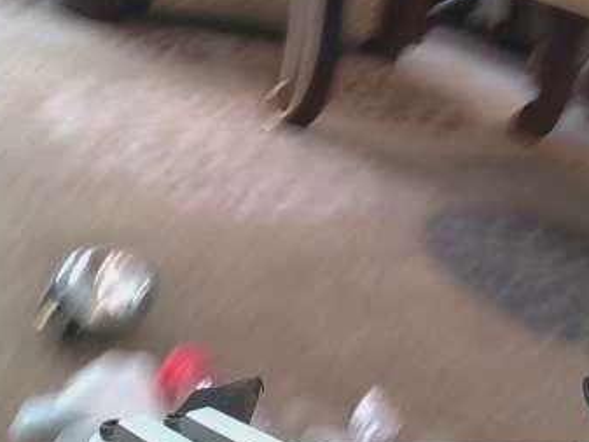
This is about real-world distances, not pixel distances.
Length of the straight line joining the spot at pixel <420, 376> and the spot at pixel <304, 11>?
0.639 m.
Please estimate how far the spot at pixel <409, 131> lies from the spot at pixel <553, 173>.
0.291 m.
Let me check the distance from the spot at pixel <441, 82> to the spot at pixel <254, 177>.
1.087 m.
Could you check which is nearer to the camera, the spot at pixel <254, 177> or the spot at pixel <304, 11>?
The spot at pixel <254, 177>.
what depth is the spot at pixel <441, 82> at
1.796 m.
